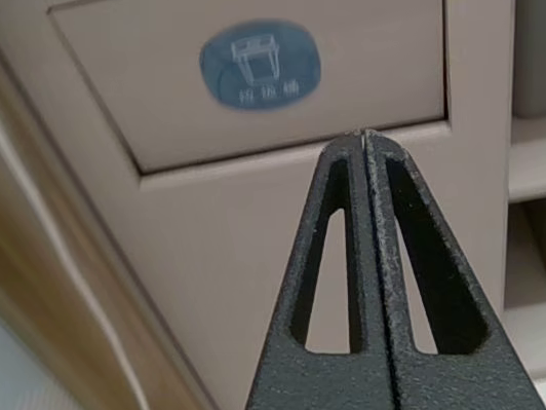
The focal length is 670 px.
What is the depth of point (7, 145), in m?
0.499
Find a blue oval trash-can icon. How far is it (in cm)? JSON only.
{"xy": [260, 62], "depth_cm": 56.2}
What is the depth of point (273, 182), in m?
0.650
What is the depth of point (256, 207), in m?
0.671
